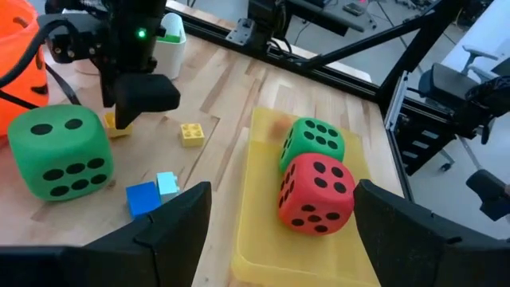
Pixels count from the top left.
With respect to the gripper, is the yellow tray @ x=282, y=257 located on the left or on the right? right
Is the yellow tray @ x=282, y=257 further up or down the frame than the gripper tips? down
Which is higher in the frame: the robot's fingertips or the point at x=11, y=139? the point at x=11, y=139
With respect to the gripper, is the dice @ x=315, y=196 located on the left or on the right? right
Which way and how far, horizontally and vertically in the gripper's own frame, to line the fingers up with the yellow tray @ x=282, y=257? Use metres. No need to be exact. 0.02 metres to the right, 0.19 metres down
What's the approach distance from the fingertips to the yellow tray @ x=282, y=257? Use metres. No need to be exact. approx. 0.16 metres
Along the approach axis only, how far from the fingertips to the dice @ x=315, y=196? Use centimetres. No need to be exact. approx. 17 centimetres
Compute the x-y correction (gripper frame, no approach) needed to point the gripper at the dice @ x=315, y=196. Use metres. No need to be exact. 0.06 metres to the right, 0.10 metres down
